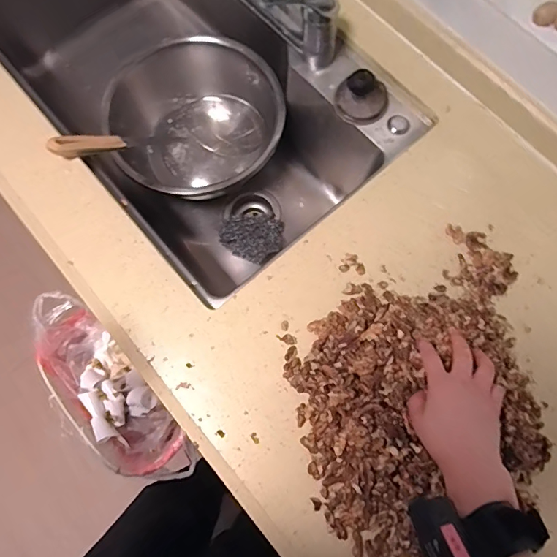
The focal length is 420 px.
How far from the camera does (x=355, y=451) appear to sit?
1.541 ft

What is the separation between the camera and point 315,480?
472 millimetres

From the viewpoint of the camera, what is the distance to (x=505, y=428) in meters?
0.467

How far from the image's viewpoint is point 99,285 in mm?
538

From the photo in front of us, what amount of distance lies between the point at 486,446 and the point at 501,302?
0.708 feet

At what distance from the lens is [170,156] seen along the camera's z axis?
85.0 cm

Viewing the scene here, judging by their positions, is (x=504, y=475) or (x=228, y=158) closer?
(x=504, y=475)

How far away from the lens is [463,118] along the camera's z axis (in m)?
0.606

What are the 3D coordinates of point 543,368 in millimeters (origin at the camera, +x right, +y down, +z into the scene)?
(319, 109, 509)

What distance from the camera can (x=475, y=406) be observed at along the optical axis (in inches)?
15.94

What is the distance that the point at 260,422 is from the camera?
0.493m

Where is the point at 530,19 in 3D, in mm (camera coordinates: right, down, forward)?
(305, -314, 513)

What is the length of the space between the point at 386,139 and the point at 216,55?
0.383 m

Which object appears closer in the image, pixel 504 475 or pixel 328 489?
pixel 504 475

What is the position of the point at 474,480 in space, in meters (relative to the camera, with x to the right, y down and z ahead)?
(0.164, 0.169, 0.354)

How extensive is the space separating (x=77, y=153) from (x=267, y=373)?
0.397 meters

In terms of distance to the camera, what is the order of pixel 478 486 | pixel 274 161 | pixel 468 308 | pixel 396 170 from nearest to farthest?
pixel 478 486, pixel 468 308, pixel 396 170, pixel 274 161

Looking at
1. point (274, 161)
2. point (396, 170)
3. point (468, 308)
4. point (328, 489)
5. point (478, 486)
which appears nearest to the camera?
point (478, 486)

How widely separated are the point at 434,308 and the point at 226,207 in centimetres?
46.4

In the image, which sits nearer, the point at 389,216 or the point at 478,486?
the point at 478,486

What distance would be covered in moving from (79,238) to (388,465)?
0.469m

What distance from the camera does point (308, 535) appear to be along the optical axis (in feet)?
1.518

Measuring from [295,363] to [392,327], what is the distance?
12.2 centimetres
